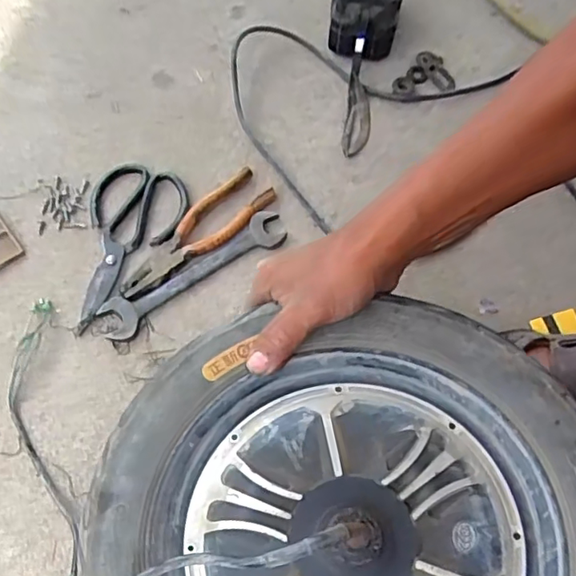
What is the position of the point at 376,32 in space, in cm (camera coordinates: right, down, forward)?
(9.3, -25.9, 69.7)

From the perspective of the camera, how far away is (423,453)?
358mm

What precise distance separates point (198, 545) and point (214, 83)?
535 millimetres

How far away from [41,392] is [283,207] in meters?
0.313

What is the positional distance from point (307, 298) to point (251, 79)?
1.293 feet

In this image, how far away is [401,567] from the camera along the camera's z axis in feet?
1.056

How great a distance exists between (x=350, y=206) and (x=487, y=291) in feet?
0.555

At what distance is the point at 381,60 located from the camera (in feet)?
2.386

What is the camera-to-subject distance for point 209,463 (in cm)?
37.7

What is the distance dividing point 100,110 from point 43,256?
7.33 inches

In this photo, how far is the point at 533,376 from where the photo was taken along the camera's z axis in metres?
0.390

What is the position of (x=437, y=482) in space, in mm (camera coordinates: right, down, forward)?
(95, 126, 348)

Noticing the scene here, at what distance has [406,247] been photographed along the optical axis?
0.408 m

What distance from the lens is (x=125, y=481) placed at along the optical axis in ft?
1.196

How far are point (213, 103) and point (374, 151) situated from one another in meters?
0.190

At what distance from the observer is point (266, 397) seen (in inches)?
16.20

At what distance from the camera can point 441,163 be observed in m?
0.403

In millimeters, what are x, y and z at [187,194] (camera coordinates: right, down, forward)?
(-108, -89, 640)
